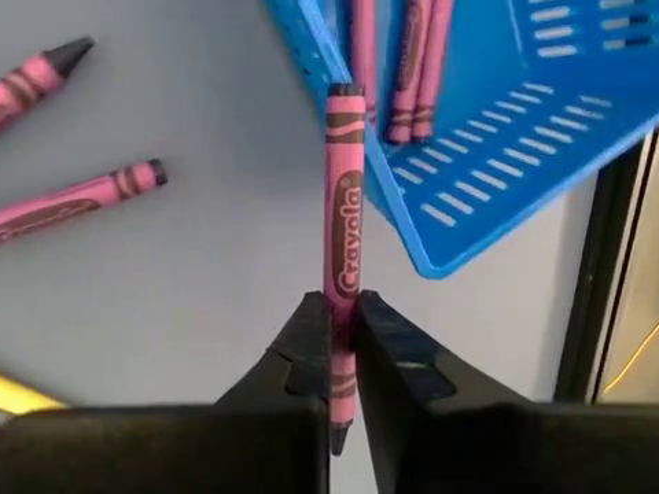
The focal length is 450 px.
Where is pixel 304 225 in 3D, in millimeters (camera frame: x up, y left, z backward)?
(8, 10, -167)

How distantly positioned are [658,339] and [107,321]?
388 mm

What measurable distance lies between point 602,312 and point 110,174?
272 millimetres

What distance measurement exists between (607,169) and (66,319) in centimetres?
27.5

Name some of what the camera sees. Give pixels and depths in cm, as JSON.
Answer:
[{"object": "blue tray", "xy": [545, 124], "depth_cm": 16.5}]

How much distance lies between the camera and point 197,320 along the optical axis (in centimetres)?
15.2

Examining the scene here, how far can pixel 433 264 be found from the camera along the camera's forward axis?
0.129 m

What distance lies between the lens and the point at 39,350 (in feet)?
0.416

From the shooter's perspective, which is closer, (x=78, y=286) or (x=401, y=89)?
(x=78, y=286)

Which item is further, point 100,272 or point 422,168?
point 422,168

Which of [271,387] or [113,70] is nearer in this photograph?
[271,387]

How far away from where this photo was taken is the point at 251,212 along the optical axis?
6.06 inches

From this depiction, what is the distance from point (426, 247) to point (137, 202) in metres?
0.088

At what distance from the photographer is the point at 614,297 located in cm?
27.0

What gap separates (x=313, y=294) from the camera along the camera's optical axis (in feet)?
0.351

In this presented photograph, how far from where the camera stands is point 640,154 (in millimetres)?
247

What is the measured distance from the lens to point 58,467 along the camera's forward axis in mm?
35

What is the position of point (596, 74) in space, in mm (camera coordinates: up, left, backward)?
(64, -98, -171)
